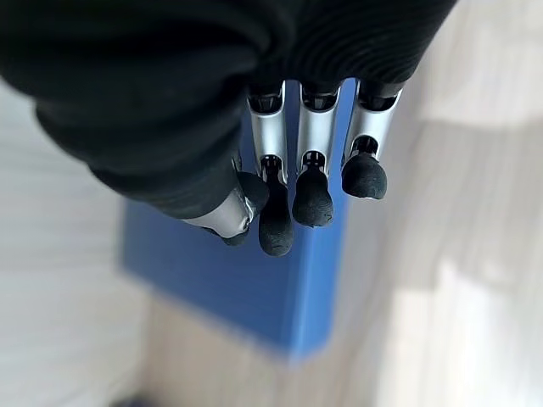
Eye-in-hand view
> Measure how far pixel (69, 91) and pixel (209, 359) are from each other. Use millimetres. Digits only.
281
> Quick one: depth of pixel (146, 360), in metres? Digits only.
0.304
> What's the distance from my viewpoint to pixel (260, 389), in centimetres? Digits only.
22.3
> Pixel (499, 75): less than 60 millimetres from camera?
nope
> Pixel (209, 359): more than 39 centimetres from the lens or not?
nope
